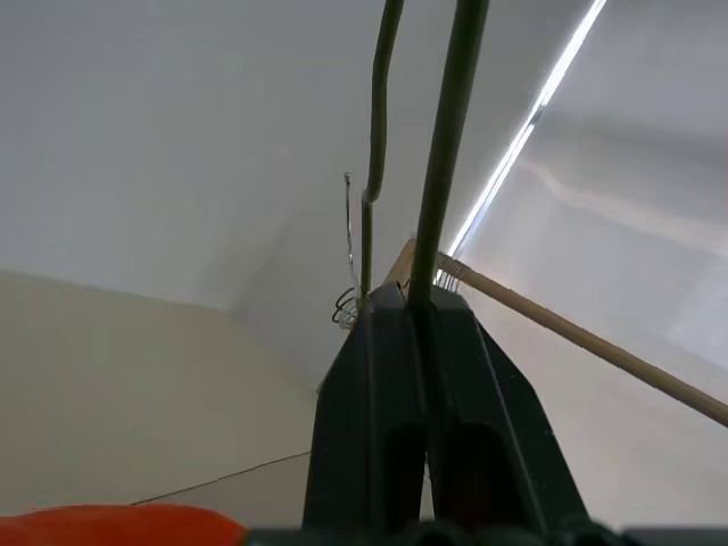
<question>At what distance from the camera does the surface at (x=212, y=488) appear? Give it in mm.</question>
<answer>399 millimetres</answer>
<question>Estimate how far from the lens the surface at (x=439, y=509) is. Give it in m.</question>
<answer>0.069 metres</answer>
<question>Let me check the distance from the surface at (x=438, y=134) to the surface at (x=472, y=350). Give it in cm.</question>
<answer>3.4 centimetres</answer>
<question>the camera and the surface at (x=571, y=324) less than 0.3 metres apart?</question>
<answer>No</answer>
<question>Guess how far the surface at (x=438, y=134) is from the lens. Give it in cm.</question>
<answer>7.0 centimetres</answer>
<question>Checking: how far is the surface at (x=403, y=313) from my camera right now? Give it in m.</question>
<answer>0.077 metres</answer>
